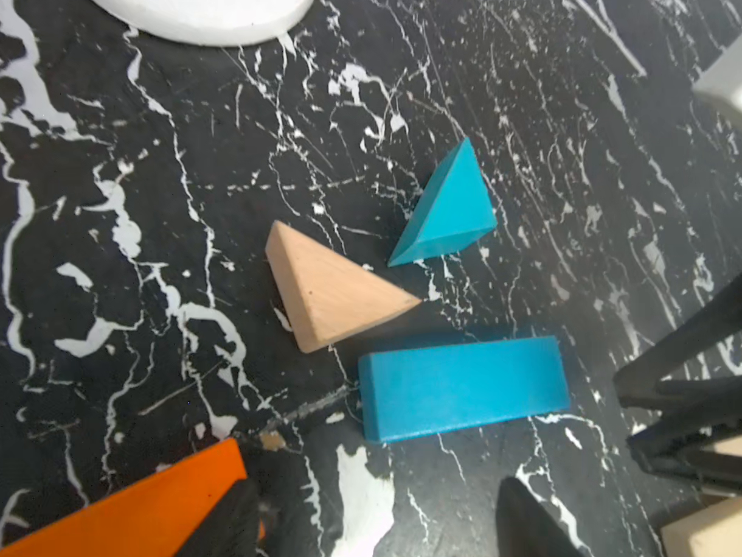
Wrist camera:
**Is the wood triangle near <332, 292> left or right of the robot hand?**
Left.

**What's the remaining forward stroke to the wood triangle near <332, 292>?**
About 0.055 m.

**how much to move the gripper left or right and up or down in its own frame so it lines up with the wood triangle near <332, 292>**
0.016 m left, 0.021 m up.

